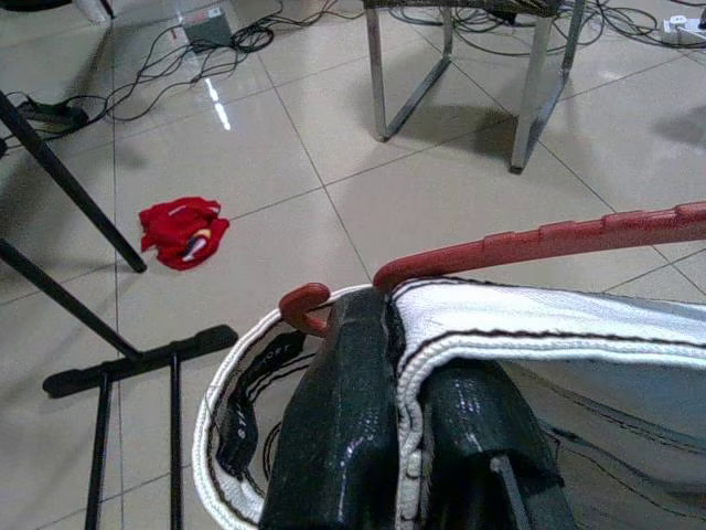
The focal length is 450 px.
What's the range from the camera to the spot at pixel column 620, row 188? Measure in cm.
100.7 centimetres.
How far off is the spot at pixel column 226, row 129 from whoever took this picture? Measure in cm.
134.1 centimetres.
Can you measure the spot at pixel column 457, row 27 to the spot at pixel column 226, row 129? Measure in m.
0.839 metres.
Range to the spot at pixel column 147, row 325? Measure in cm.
97.9 centimetres.
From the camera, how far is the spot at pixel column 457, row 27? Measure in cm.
148.0 centimetres.
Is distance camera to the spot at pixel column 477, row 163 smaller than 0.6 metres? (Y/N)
N.
